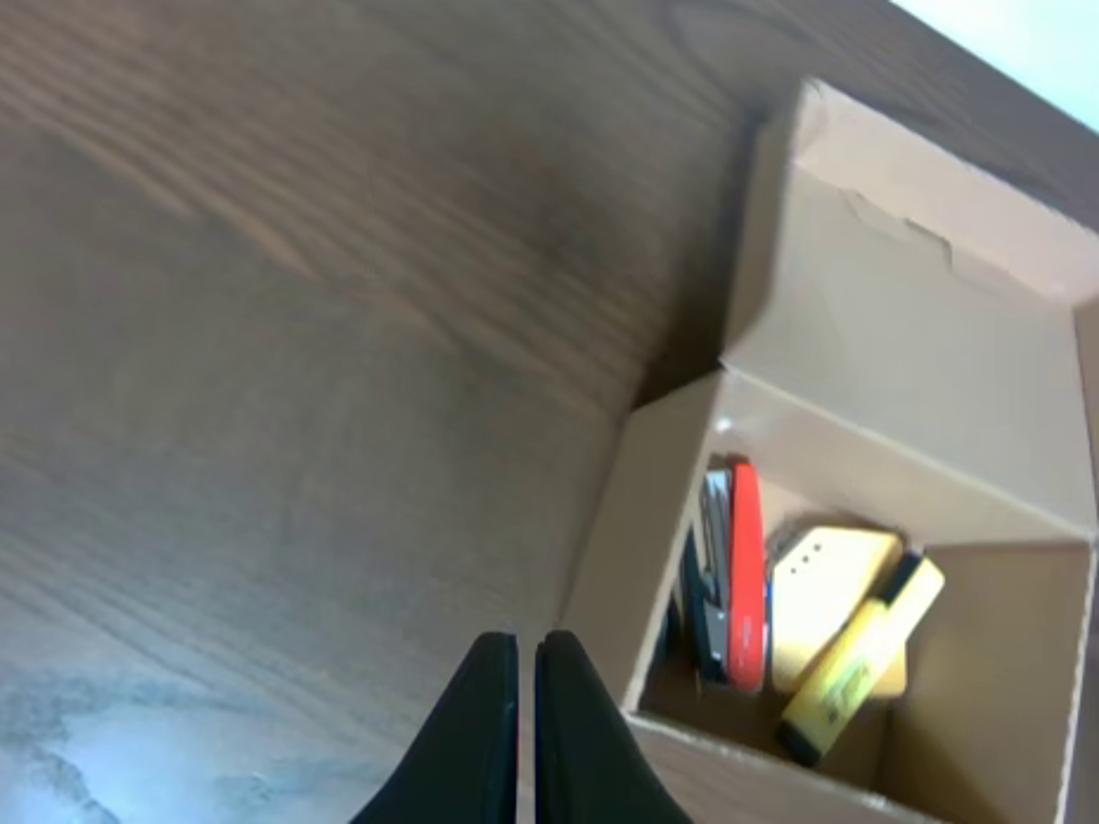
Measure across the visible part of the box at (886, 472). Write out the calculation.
Physical size ≈ 19.6 cm
Edges: (687, 386), (1095, 563)
Apparent size = √((1095 − 687)² + (563 − 386)²) = 445 px
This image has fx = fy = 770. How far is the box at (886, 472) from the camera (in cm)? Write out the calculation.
Depth = focal length × physical size / apparent size = 770 × 19.6 / 445 = 33.9 cm
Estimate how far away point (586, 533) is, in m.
0.374
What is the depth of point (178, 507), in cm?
32.8
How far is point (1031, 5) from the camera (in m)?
0.479
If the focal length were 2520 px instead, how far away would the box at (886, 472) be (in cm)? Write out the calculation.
Depth = focal length × physical size / apparent size = 2520 × 19.6 / 445 = 111.0 cm
